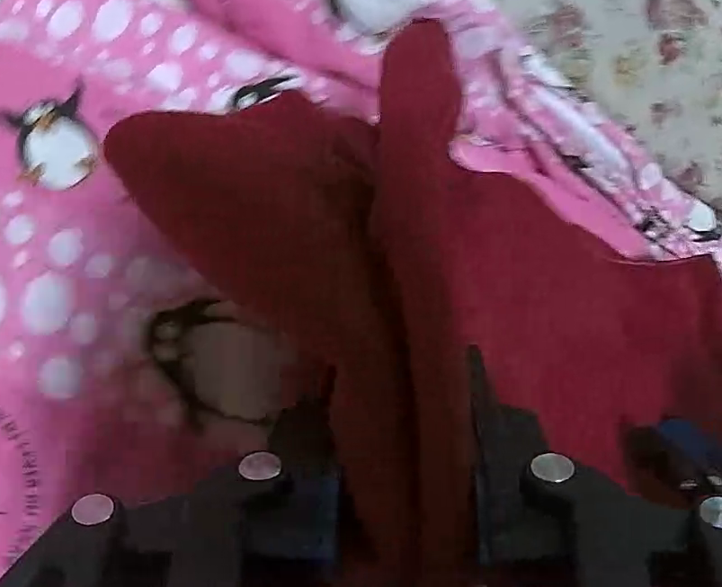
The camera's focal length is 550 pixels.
Which of the two, the surface at x=66, y=548 or the surface at x=502, y=461, is further from the camera? Use a full sentence.
Answer:
Between the surface at x=66, y=548 and the surface at x=502, y=461, the greater distance from the camera belongs to the surface at x=502, y=461.
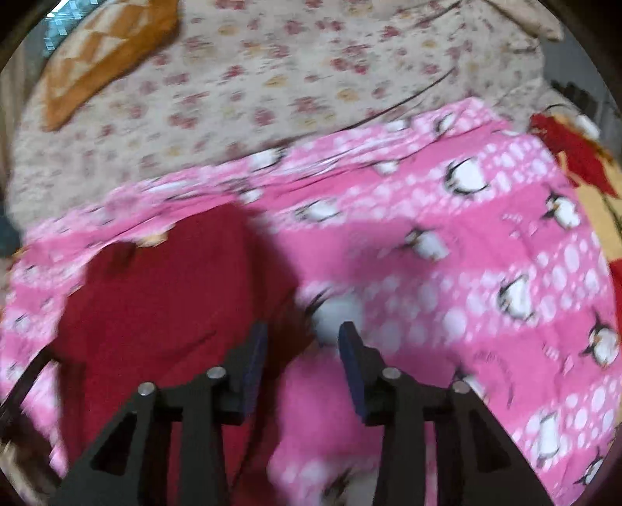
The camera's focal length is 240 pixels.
Which of the two, the surface at x=390, y=236 or the surface at x=115, y=264, is further from the camera? Use a full sentence.
Answer:
Between the surface at x=390, y=236 and the surface at x=115, y=264, the greater distance from the camera belongs to the surface at x=115, y=264.
